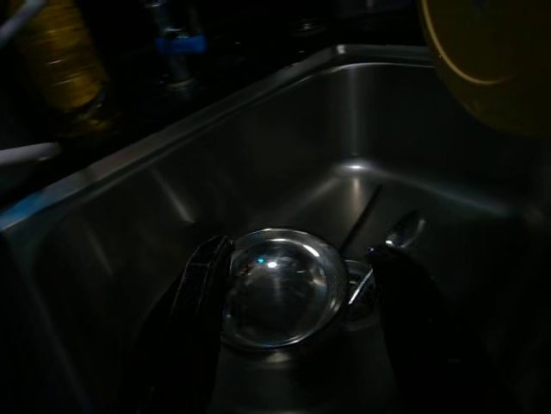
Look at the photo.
What distance is the point at x=106, y=287 from the camera at? A rough figure will do.
14 inches
whether the point at x=147, y=166 is farther from the viewer than the spoon located at x=404, y=231
Reply YES or NO.
NO
how far between the point at x=294, y=394 and the spoon located at x=404, y=231
A rough figure will do.
9 inches
